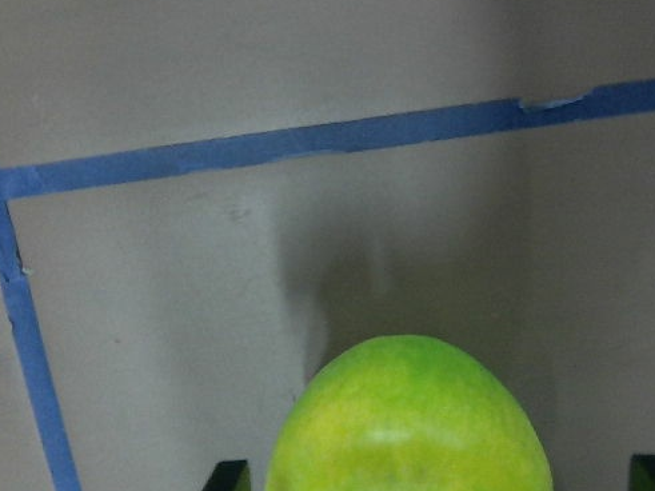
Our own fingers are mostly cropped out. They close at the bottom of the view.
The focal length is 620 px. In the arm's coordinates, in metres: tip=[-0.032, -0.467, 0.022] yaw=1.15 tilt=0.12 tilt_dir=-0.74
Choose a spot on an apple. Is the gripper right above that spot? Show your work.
Apple: pixel (410, 460)
Spot straight below the gripper: (435, 470)
Offset right in the picture ≈ -0.007 m
Offset up in the picture ≈ 0.015 m
Picture right, in the arm's axes = (cos(yaw), sin(yaw)) = (cos(1.15), sin(1.15)) = (0.408, 0.913)
Picture up, in the arm's axes = (-sin(yaw), cos(yaw)) = (-0.913, 0.408)
Move = offset right × picture right + offset up × picture up = -0.007 × (0.408, 0.913) + 0.015 × (-0.913, 0.408) = (-0.017, 0.000) m
Target = tip + move = (-0.032, -0.467) + (-0.017, 0.000) = (-0.049, -0.467) m
Length of the move = √((-0.017)² + 0.000²) = 0.017 m
Lined up (within 0.02 m)? 0.017 < 0.02, so yes
